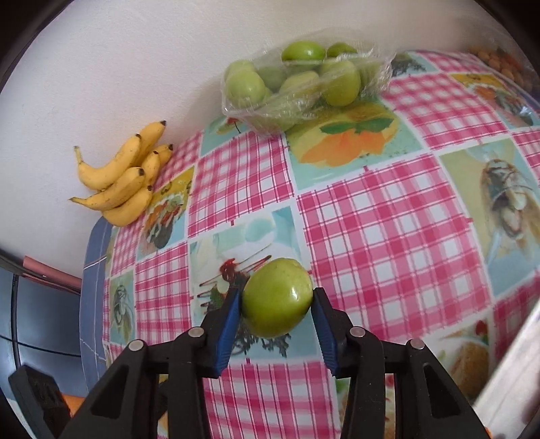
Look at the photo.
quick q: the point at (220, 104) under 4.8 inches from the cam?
nope
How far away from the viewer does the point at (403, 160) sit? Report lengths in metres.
The depth is 0.133 metres.
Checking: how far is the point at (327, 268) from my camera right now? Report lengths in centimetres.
Maybe 13.9 centimetres.
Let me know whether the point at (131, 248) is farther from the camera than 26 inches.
nope
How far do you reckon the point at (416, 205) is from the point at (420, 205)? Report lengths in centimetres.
Estimated: 0.3 centimetres.
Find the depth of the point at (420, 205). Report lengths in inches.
I'd say 4.7 inches.
